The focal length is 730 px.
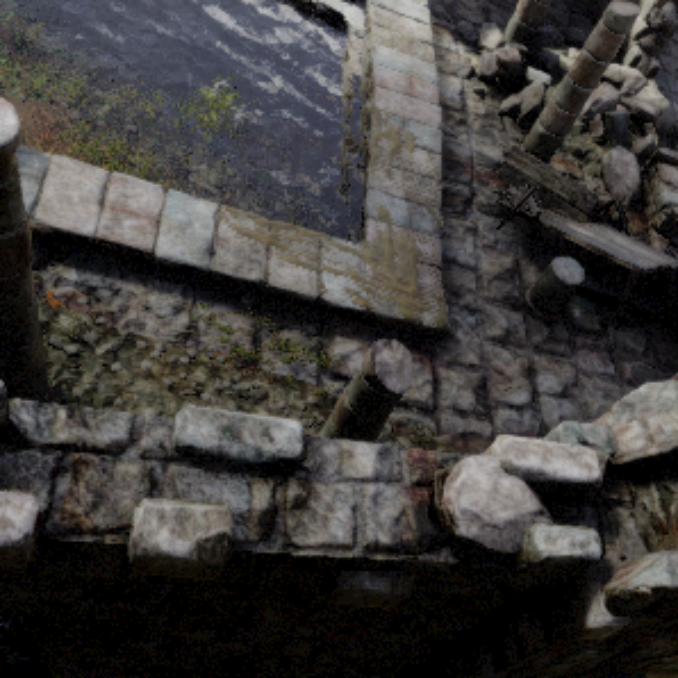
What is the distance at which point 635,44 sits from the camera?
16.3 meters

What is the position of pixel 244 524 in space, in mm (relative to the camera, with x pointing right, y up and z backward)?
(-447, -939, -3712)

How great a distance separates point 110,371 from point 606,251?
781 centimetres

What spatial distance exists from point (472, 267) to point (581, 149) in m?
4.77

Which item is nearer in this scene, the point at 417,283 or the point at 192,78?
the point at 417,283

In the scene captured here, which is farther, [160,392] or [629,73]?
[629,73]

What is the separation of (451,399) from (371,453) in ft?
21.0

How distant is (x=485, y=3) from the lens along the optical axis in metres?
17.4

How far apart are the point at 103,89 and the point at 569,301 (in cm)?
790

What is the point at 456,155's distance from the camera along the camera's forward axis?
44.7 ft

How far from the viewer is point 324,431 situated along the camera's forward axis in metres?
8.80

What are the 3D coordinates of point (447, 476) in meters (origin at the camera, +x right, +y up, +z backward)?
(0.60, -0.77, -3.94)

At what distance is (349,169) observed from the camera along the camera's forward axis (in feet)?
42.7

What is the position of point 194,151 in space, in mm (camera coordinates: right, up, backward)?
(-2009, 2711, -12018)

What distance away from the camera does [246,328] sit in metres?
10.1

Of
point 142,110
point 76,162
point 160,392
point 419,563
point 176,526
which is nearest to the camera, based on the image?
point 176,526

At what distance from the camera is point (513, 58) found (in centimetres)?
1487

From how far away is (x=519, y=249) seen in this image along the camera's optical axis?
41.6 ft

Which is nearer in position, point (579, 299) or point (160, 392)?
point (160, 392)

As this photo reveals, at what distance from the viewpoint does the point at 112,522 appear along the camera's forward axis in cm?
359

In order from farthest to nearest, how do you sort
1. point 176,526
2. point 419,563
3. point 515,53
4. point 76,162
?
point 515,53, point 76,162, point 419,563, point 176,526

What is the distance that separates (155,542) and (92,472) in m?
0.57

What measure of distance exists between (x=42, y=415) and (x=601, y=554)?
294cm
